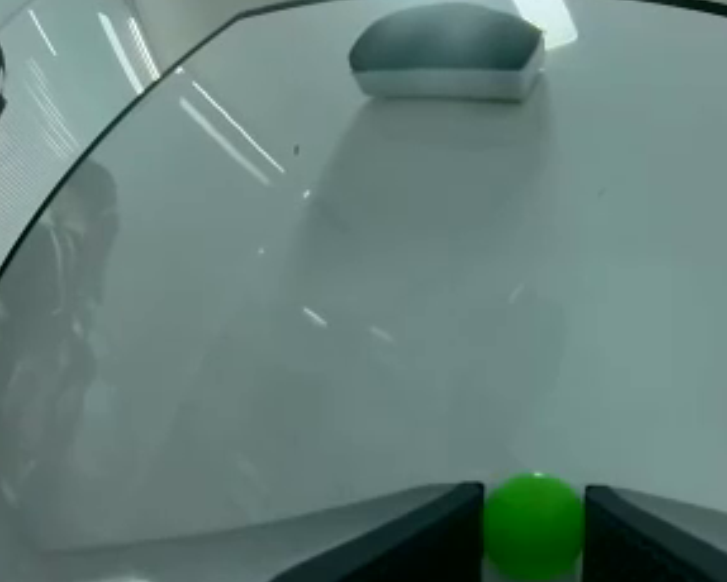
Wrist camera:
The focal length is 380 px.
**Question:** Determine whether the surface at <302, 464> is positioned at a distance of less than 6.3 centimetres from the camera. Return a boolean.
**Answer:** False

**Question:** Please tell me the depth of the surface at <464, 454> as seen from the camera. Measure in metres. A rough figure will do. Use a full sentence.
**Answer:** The distance from the camera to the surface at <464, 454> is 0.11 metres.

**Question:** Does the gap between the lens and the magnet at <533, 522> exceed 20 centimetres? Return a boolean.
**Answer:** False

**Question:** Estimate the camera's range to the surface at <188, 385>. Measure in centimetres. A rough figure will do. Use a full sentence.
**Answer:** From the lens, the surface at <188, 385> is about 18 centimetres away.

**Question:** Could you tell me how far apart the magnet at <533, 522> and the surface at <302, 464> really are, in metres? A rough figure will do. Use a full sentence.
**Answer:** The surface at <302, 464> lies at a distance from the magnet at <533, 522> of about 0.08 metres.

